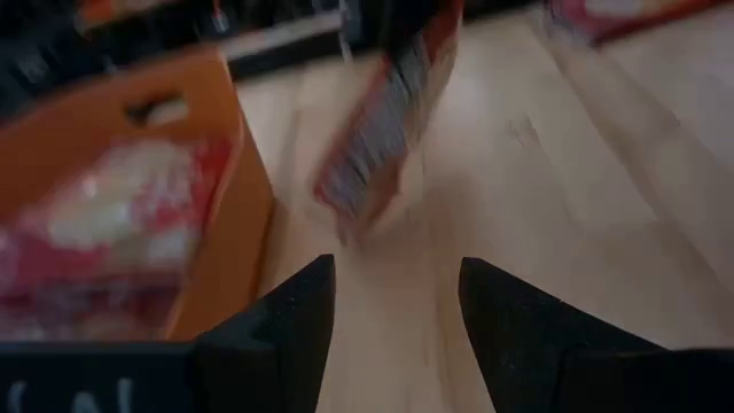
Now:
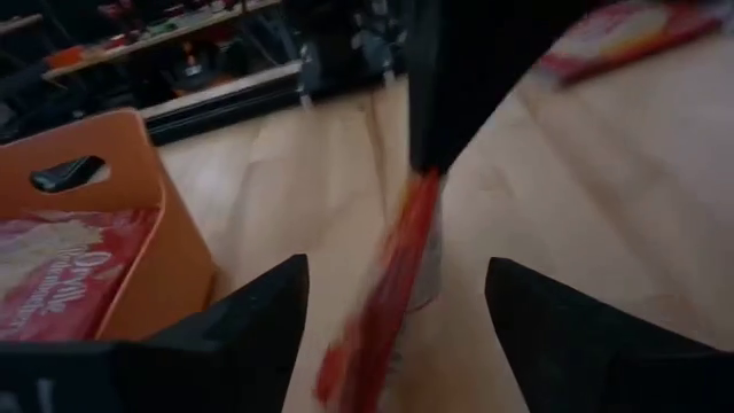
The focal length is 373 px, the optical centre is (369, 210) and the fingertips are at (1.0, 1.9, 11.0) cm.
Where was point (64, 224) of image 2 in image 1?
[161, 152]
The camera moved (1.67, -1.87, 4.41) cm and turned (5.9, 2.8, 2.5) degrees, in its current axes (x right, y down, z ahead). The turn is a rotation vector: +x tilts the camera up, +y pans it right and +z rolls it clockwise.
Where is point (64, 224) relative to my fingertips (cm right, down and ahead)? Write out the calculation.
Match in image 1: (161, 152)
Lens distortion: small
With the camera's turn undone = (161, 152) rotated by (-5.9, -2.8, -2.5) degrees = (137, 199)
Parallax in x = 137 - 64 = 73 px
Pixels from centre = 137 - 369 = -232 px
Depth = (focal length * move right - pixels from centre * move ahead) / parallax = (373 * 1.67 - (-232) * 4.41) / 73 = (622.91 - (-1023.12)) / 73 = 1646.03 / 73 = 22.5 cm
Right of the camera: about -18.7 cm
Down from the camera: about 0.9 cm
From the fingertips = (right, down, depth) - fingertips = (-18.7, 0.9, 22.5) - (1.0, 1.9, 11.0) = (-19.7, -1.0, 11.5) cm
Would the fingertips close on that exact spot? no
